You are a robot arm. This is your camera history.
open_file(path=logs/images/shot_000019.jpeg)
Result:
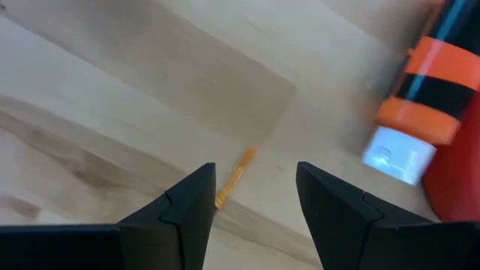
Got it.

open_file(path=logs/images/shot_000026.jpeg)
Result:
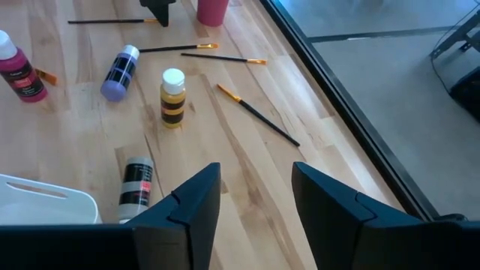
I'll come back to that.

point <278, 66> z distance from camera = 513 mm.
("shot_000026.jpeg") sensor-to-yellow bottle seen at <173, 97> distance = 320 mm.
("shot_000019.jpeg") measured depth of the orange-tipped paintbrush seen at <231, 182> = 143 mm.
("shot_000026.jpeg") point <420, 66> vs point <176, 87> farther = Point <420, 66>.
